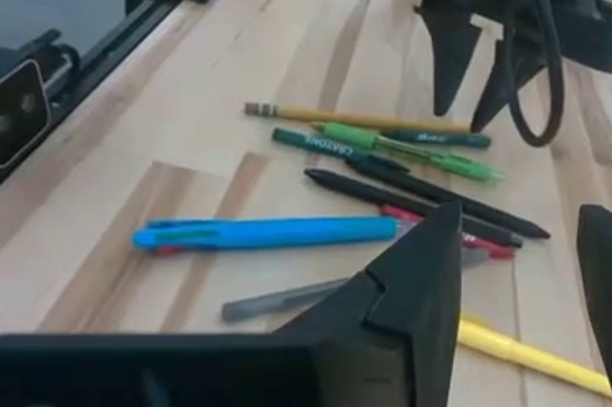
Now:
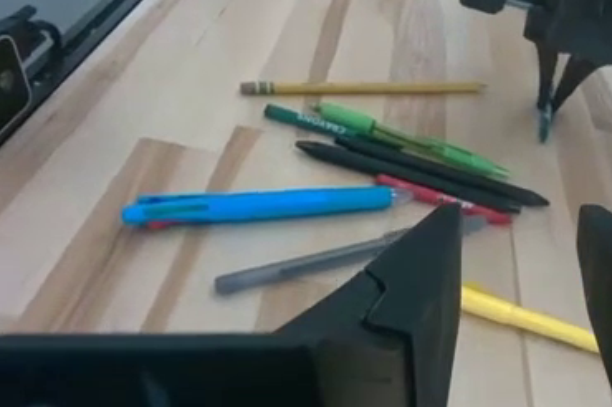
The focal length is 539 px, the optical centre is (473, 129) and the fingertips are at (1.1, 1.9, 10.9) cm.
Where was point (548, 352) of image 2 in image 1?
[546, 389]
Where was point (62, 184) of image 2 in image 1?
[74, 206]
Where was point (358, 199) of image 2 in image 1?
[363, 229]
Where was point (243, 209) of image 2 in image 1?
[251, 236]
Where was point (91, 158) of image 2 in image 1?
[104, 180]
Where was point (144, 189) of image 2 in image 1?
[155, 213]
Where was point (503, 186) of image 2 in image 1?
[505, 216]
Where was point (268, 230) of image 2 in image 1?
[275, 258]
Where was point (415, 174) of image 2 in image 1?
[419, 202]
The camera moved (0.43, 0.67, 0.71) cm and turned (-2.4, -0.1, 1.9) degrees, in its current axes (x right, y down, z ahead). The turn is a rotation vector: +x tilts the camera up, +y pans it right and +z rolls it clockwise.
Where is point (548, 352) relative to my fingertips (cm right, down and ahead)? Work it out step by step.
Match in image 1: (546, 389)
Lens distortion: small
With the camera's turn undone = (546, 389) rotated by (2.4, 0.1, -1.9) degrees = (554, 359)
Disparity in y = 359 − 352 = 7 px, too small to triangulate
Depth by eye ≈ 27.9 cm
Right of the camera = (x − centre x) × depth ÷ focal length = (548 − 473) × 27.9 ÷ 539 = 3.9 cm
Down from the camera = (y − centre y) × depth ÷ focal length = (352 − 129) × 27.9 ÷ 539 = 11.5 cm
From the fingertips = (right, down, depth) − fingertips = (3.9, 11.5, 27.9) − (1.1, 1.9, 10.9) = (2.8, 9.6, 17.0) cm
If I closed now, would that point be between the fingertips? no
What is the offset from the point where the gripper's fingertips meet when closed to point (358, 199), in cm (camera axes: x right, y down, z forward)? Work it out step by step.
Match in image 1: (363, 229)
Lens distortion: small
With the camera's turn undone = (363, 229) rotated by (2.4, 0.1, -1.9) degrees = (368, 209)
Disparity in x = 368 − 358 = 10 px
Pixels from centre = 368 − 473 = -105 px
Depth = (focal length × move right − pixels from centre × move ahead) ÷ disparity = (539 × 0.43 − (-105) × 0.71) ÷ 10 = (231.77 − (-74.55)) ÷ 10 = 306.32 ÷ 10 = 30.6 cm
Right of the camera = (x − centre x) × depth ÷ focal length = (358 − 473) × 30.6 ÷ 539 = -6.5 cm
Down from the camera = (y − centre y) × depth ÷ focal length = (199 − 129) × 30.6 ÷ 539 = 4.0 cm
From the fingertips = (right, down, depth) − fingertips = (-6.5, 4.0, 30.6) − (1.1, 1.9, 10.9) = (-7.6, 2.1, 19.7) cm
If I closed now, would that point be between the fingertips? no
